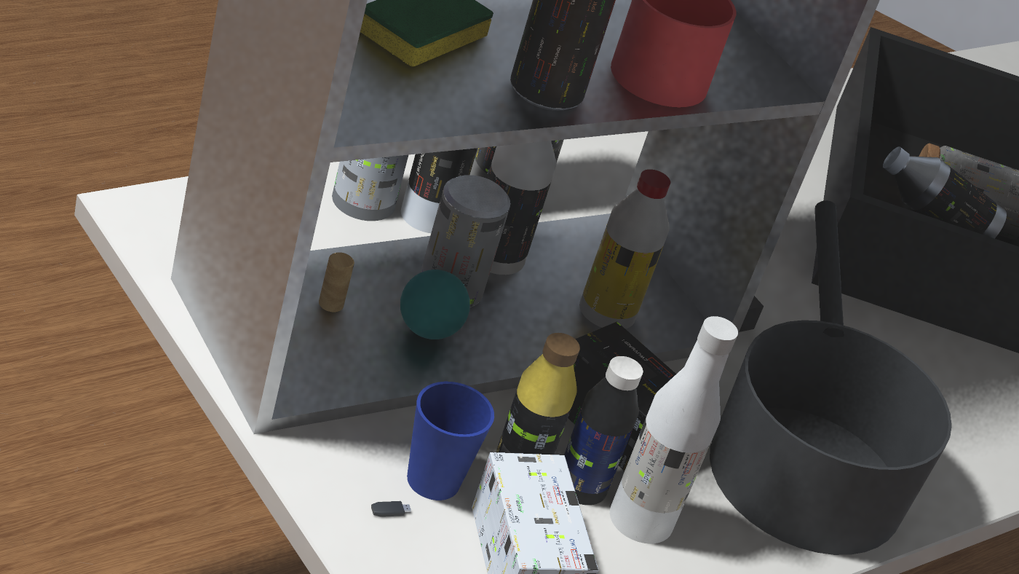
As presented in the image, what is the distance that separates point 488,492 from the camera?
5.158 ft

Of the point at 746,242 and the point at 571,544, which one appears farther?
the point at 746,242

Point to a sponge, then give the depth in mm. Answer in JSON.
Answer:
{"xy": [424, 26], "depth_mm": 1568}

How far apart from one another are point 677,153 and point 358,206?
0.335 m

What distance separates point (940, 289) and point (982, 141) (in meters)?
0.391

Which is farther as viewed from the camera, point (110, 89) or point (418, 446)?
point (110, 89)

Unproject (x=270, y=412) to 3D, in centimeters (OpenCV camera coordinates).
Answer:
(-21.1, 11.1, 161.3)

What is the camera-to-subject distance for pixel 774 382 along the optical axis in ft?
5.903

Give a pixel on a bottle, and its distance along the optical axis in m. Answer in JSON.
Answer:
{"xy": [603, 430], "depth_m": 1.600}

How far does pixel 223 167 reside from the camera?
1605mm

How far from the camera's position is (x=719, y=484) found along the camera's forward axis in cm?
171.9

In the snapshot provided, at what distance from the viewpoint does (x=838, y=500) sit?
1639 mm

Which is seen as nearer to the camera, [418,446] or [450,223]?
[418,446]

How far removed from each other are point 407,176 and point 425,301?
11.86 inches

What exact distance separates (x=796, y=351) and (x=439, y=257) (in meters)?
0.359

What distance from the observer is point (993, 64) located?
253.6 centimetres

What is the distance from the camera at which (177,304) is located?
173.1 cm

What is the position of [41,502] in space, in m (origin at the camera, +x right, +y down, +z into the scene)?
(-0.605, 0.279, 2.365)

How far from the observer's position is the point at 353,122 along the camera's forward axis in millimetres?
1476
